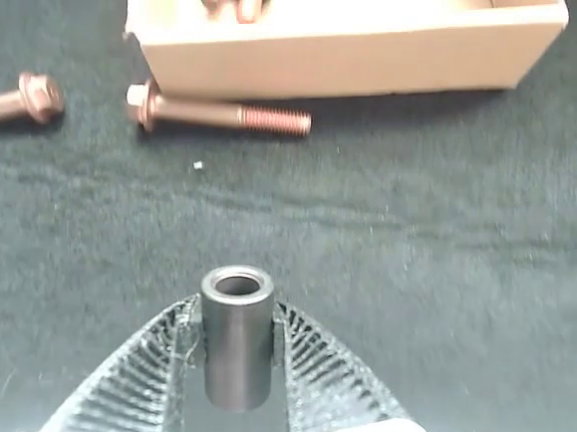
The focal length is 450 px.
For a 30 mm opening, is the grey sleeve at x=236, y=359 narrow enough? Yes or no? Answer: Yes.
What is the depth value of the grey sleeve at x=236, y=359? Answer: 12.0 cm.
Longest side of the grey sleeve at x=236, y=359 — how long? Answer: 4.2 cm.
